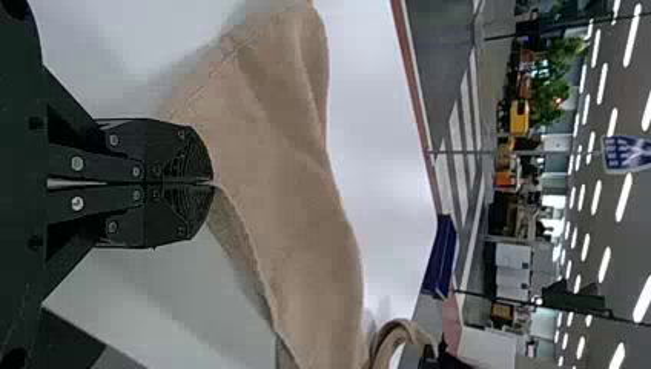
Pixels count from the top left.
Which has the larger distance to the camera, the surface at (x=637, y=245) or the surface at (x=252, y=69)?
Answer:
the surface at (x=637, y=245)
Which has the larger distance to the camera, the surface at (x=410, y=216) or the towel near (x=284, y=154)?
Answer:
the surface at (x=410, y=216)
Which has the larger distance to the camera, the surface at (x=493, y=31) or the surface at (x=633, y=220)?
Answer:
the surface at (x=493, y=31)
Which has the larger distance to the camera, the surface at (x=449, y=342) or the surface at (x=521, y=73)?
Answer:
the surface at (x=521, y=73)
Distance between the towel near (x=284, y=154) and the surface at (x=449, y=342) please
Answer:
19.5 feet
